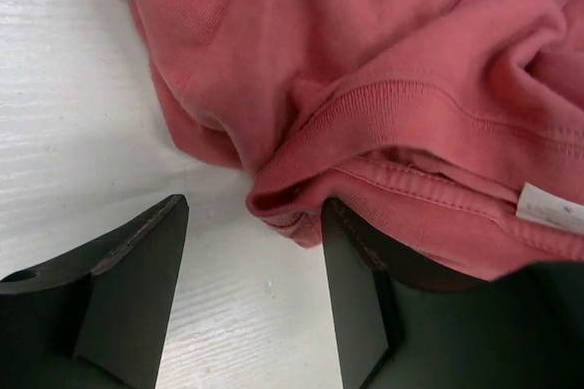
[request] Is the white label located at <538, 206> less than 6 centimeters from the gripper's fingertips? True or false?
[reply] False
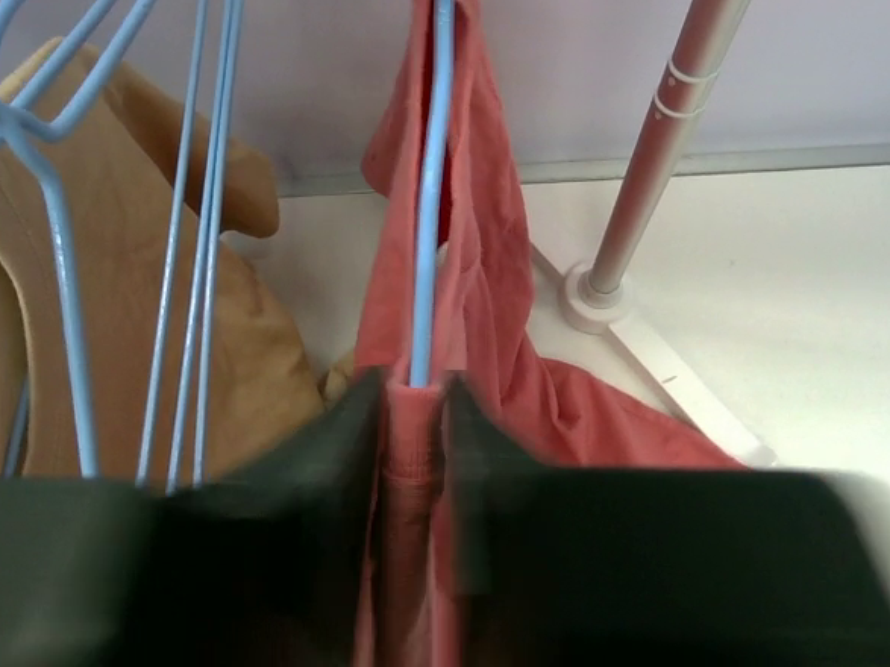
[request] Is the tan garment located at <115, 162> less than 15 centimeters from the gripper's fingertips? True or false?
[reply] False
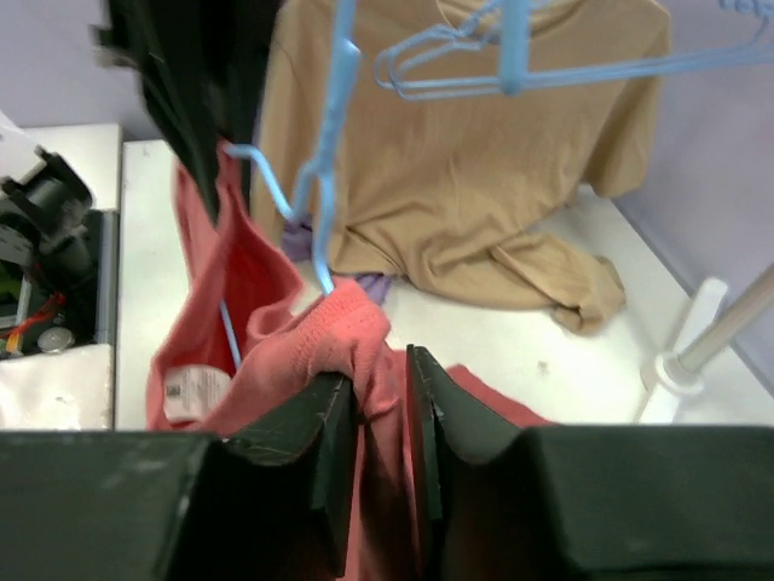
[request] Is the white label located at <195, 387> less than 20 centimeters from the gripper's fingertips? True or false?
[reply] True
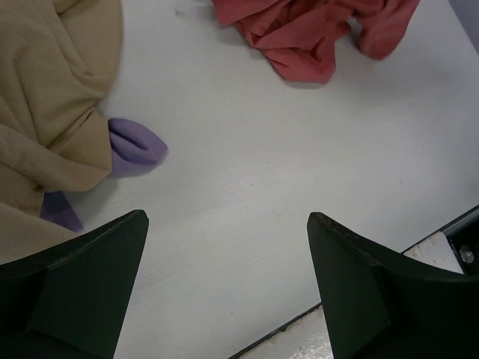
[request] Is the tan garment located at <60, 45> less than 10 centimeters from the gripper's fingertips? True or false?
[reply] False
